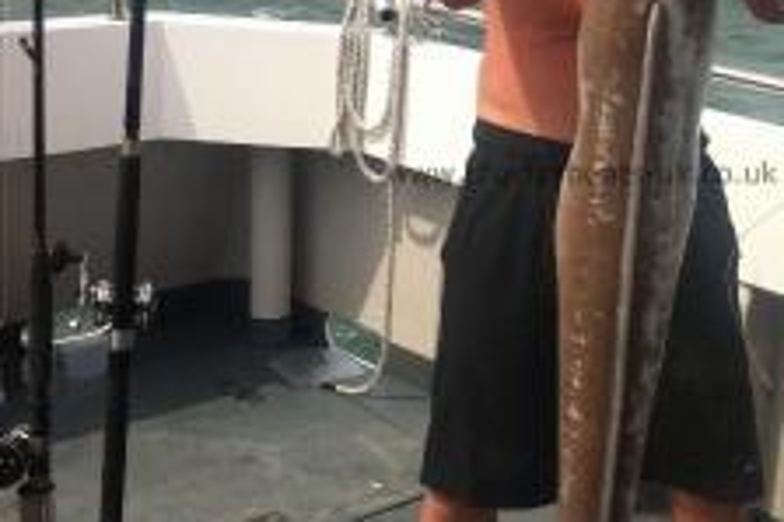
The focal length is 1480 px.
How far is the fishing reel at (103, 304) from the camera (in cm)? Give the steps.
Edge pixels: (78, 300), (156, 305)
Real size ≈ 15.8 cm
Size in pixels = sqrt((156 - 78)^2 + (305 - 300)^2) = 78 px
Depth = focal length * real size / size in pixels = 1480 * 15.8 / 78 = 299.8 cm
